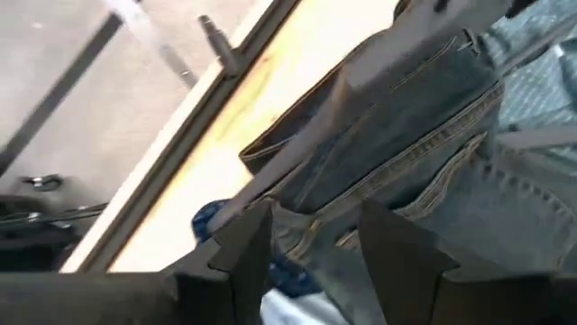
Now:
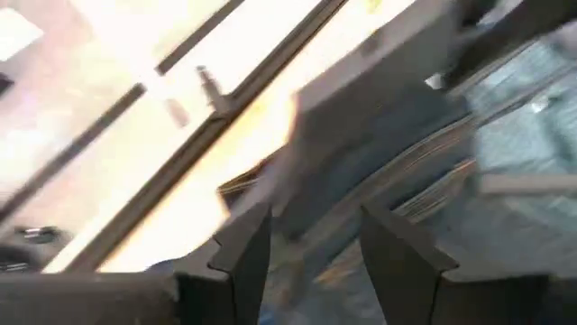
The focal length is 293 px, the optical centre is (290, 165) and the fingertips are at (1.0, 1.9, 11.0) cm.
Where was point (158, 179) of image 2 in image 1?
[176, 143]
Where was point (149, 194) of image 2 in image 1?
[168, 161]
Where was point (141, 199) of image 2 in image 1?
[162, 167]
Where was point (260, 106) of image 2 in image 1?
[270, 57]
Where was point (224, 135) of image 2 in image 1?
[238, 93]
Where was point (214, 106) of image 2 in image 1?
[224, 62]
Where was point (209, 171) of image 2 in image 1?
[227, 133]
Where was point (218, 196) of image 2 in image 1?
[240, 158]
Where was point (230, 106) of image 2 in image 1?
[240, 60]
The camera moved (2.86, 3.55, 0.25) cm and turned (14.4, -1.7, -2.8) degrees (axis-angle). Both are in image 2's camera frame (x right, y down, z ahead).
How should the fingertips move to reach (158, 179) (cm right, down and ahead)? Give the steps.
Same point in image 1: (176, 143)
Lens distortion: small
With the camera's turn undone = (176, 143) rotated by (-14.4, 1.7, 2.8) degrees = (184, 212)
Disparity in y = 212 - 179 = 33 px
Pixels from centre = 212 - 165 = 47 px
Depth = (focal length * move down - pixels from centre * move ahead) / disparity = (293 * 3.55 - 47 * 0.25) / 33 = (1040.15 - 11.75) / 33 = 1028.4 / 33 = 31.2 cm
Right of the camera = (x - centre x) * depth / focal length = (158 - 290) * 31.2 / 293 = -14.1 cm
Down from the camera = (y - centre y) * depth / focal length = (179 - 165) * 31.2 / 293 = 1.5 cm
Offset = (right, down, depth) - fingertips = (-14.1, 1.5, 31.2) - (1.0, 1.9, 11.0) = (-15.1, -0.4, 20.2) cm
If I closed now, would that point be between the fingertips? no
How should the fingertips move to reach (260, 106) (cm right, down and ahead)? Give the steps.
Same point in image 1: (270, 57)
Lens distortion: small
With the camera's turn undone = (270, 57) rotated by (-14.4, 1.7, 2.8) degrees = (283, 135)
Disparity in y = 135 - 106 = 29 px
Pixels from centre = 135 - 165 = -30 px
Depth = (focal length * move down - pixels from centre * move ahead) / disparity = (293 * 3.55 - (-30) * 0.25) / 29 = (1040.15 - (-7.5)) / 29 = 1047.65 / 29 = 36.1 cm
Right of the camera = (x - centre x) * depth / focal length = (260 - 290) * 36.1 / 293 = -3.7 cm
Down from the camera = (y - centre y) * depth / focal length = (106 - 165) * 36.1 / 293 = -7.3 cm
Offset = (right, down, depth) - fingertips = (-3.7, -7.3, 36.1) - (1.0, 1.9, 11.0) = (-4.7, -9.2, 25.1) cm
If I closed now, would that point be between the fingertips? no
